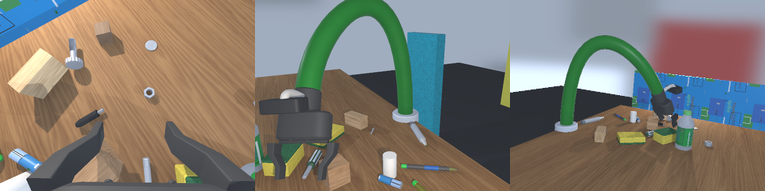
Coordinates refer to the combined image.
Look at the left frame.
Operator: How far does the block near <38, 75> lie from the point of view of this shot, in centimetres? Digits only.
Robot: 16.2
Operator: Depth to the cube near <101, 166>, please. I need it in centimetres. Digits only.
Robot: 11.6
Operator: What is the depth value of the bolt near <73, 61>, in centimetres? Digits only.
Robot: 17.5
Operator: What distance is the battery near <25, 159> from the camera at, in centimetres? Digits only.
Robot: 15.7
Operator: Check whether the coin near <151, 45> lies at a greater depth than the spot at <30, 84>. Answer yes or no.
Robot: Yes
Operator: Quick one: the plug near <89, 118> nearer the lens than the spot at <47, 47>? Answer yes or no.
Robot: Yes
